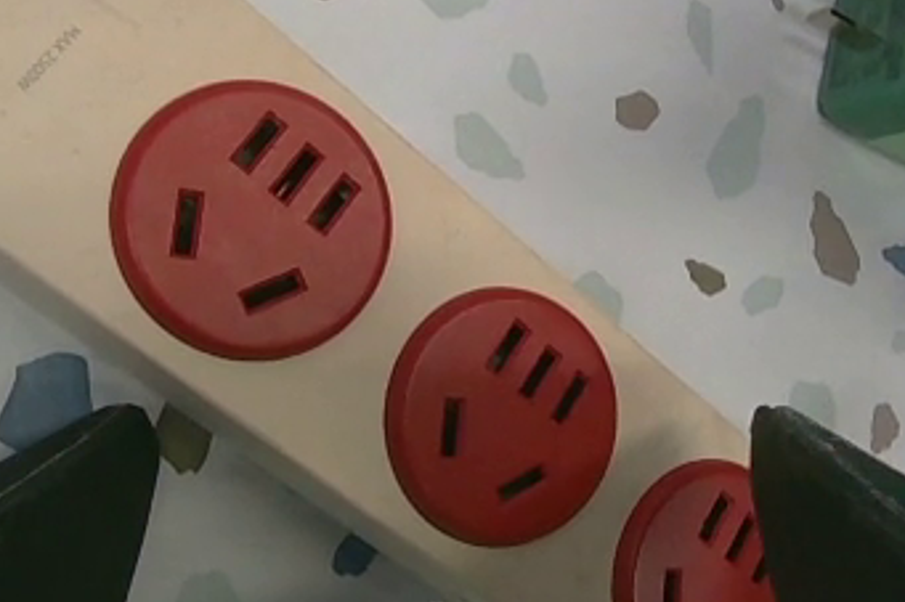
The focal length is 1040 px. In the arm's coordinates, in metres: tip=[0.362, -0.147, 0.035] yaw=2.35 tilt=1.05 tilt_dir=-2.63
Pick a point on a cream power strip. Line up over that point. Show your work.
Cream power strip: pixel (72, 104)
Where the gripper would land: (448, 428)
Gap right in the picture ≈ -0.053 m
Gap up in the picture ≈ 0.039 m
Picture right, in the arm's axes = (cos(yaw), sin(yaw)) = (cos(2.35), sin(2.35)) = (-0.703, 0.711)
Picture up, in the arm's axes = (-sin(yaw), cos(yaw)) = (-0.711, -0.703)
Move = gap right × picture right + gap up × picture up = -0.053 × (-0.703, 0.711) + 0.039 × (-0.711, -0.703) = (0.010, -0.065) m
Goal = tip + move = (0.362, -0.147) + (0.010, -0.065) = (0.372, -0.212) m
Distance to move = √(0.010² + (-0.065)²) = 0.066 m
Already lined up (within 0.02 m)? 0.066 ≥ 0.02, so no
